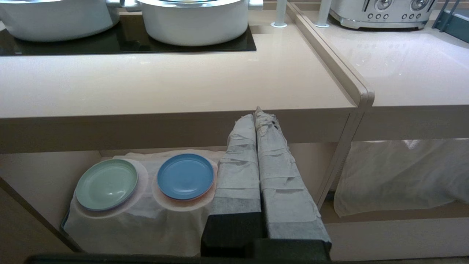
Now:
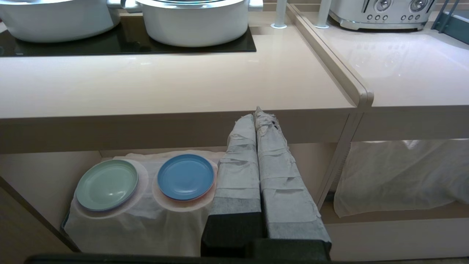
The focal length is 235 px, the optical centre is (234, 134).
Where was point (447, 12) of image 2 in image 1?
[449, 11]
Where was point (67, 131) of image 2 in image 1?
[66, 131]
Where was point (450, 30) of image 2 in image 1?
[451, 29]
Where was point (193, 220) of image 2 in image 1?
[193, 220]
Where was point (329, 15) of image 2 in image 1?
[330, 14]
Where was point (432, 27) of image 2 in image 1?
[433, 26]
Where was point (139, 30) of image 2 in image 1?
[138, 29]
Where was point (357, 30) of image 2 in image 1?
[357, 29]
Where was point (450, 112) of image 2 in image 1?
[451, 111]
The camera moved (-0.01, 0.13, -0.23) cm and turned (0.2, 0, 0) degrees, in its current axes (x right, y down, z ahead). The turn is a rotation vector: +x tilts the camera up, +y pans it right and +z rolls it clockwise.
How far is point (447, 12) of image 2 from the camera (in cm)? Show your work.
In image 1: (449, 11)
Lens distortion: small
With the camera's turn undone = (449, 11) rotated by (-0.2, 0, 0) degrees = (449, 12)
Parallax in x = 449 - 447 = 2 px, too small to triangulate
Estimated depth: about 75.2 cm
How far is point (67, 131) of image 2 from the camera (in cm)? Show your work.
In image 1: (66, 131)
Lens distortion: small
With the camera's turn undone = (66, 131) rotated by (-0.2, 0, 0) degrees = (66, 132)
Parallax in x = 66 - 67 = -1 px, too small to triangulate
Estimated depth: about 45.4 cm
